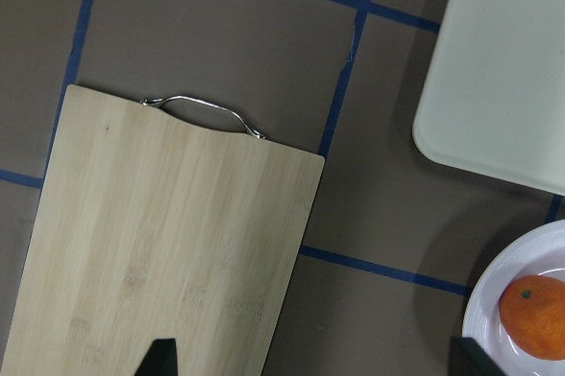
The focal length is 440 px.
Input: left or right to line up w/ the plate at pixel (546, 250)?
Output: Right
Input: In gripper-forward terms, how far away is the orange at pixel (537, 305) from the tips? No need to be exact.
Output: About 24 centimetres
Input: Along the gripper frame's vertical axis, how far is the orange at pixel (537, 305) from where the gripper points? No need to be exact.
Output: Down 7 centimetres
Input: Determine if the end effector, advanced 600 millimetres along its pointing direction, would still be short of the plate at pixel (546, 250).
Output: No
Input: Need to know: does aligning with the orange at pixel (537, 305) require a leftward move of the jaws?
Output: No
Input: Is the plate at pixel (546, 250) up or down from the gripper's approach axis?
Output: Down
